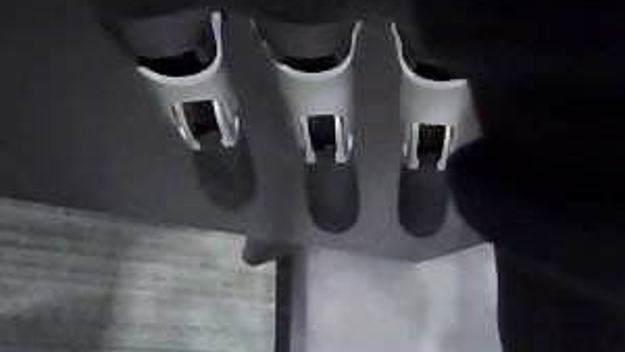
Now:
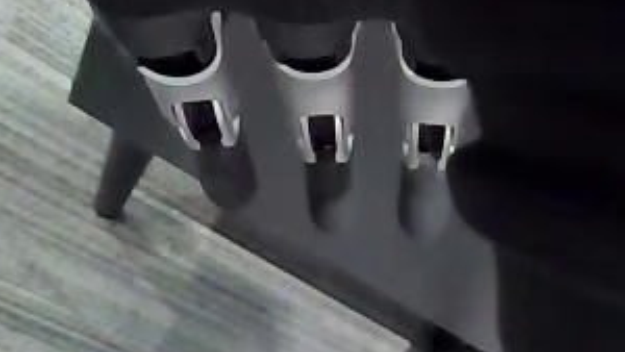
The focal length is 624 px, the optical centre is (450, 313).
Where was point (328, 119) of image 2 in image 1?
on the gripper
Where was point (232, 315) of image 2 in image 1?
out of view
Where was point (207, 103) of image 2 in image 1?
on the gripper
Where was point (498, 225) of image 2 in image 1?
on the gripper
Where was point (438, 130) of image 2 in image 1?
on the gripper
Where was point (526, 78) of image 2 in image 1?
on the gripper
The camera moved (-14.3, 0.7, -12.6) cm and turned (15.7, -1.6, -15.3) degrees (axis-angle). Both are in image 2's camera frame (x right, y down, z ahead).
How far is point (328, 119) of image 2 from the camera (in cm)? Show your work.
In image 1: it moves with the camera, so can't triangulate
Estimated depth ≈ 15.9 cm
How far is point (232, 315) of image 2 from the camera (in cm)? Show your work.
In image 1: out of view, so can't triangulate
Estimated depth ≈ 68.9 cm
